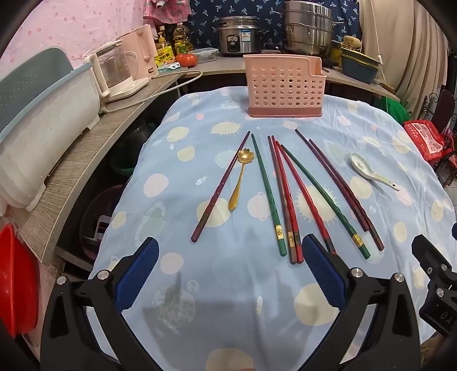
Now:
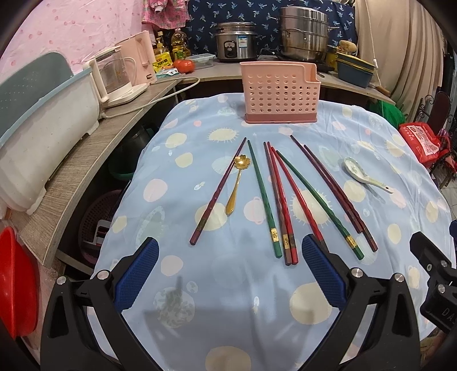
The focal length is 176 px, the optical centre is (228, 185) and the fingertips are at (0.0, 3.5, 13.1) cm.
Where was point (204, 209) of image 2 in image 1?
[206, 205]
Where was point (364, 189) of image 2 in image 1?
[370, 186]
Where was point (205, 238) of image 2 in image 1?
[207, 235]
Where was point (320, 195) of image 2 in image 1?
[326, 191]
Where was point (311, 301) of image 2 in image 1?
[317, 300]
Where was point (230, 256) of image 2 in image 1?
[233, 254]
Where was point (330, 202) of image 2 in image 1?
[336, 198]
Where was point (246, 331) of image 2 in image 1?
[249, 332]
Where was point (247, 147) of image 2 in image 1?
[251, 140]
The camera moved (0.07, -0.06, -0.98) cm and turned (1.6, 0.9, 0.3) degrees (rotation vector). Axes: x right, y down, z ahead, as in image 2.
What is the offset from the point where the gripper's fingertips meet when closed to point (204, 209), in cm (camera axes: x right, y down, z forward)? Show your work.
Match in image 1: (206, 205)
Lens distortion: small
Without the rotation = (206, 205) rotated by (-1.6, -0.9, -0.3) degrees = (203, 210)
Shift in x = 203 - 204 = -1 px, too small to triangulate
Depth: about 25.2 cm
Right of the camera = (x - centre x) * depth / focal length = (204 - 228) * 25.2 / 176 = -3.4 cm
Down from the camera = (y - centre y) * depth / focal length = (209 - 185) * 25.2 / 176 = 3.4 cm
From the fingertips = (right, down, depth) - fingertips = (-3.4, 3.4, 25.2) - (0.0, 3.5, 13.1) = (-3.4, -0.1, 12.1) cm
Between the fingers? no
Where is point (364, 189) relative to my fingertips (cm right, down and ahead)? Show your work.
Match in image 1: (370, 186)
Lens distortion: too large to triangulate
Depth: about 24.1 cm
Right of the camera: about 23.7 cm
Down from the camera: about 0.8 cm
From the fingertips = (right, down, depth) - fingertips = (23.7, 0.8, 24.1) - (0.0, 3.5, 13.1) = (23.7, -2.7, 11.0) cm
Between the fingers? no
